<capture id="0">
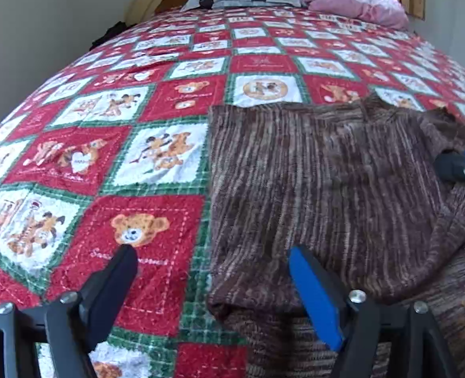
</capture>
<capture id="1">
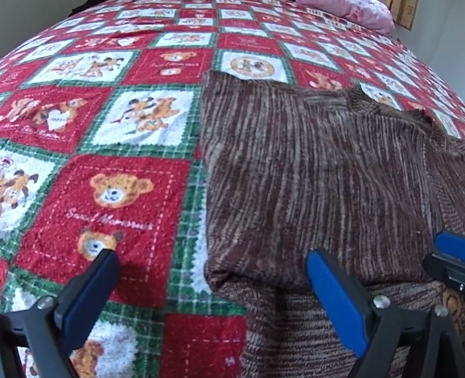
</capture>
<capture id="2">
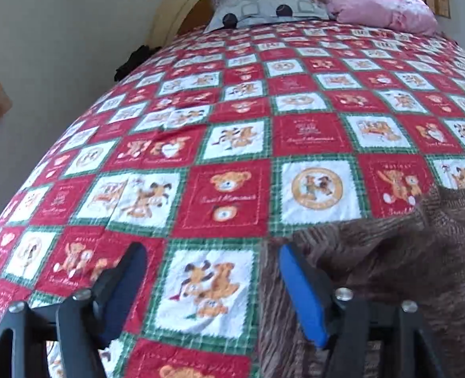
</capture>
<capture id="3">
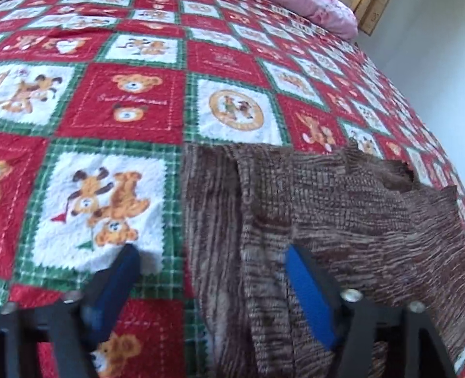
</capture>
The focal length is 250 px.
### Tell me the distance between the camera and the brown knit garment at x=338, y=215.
16.5 cm

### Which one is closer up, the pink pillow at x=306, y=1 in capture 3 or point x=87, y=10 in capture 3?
Point x=87, y=10 in capture 3

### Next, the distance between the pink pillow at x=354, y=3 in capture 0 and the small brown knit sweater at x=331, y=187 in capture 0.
122.5 cm

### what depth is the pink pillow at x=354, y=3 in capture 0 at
80.0 cm

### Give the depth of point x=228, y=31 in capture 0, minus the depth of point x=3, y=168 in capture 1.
41.0 cm

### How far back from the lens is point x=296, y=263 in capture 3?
9.8 cm

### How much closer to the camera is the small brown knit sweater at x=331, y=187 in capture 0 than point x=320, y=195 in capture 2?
6.9 cm

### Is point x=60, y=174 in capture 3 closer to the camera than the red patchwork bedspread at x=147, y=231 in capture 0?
Yes

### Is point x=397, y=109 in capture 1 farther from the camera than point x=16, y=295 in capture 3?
Yes

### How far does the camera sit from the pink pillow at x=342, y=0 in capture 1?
83.1 cm

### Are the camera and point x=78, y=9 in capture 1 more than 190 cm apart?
No

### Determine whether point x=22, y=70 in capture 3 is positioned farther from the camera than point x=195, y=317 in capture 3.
Yes

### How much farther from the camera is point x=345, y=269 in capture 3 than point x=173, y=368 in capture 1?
6.0 cm

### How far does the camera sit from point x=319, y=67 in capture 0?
31.0 cm

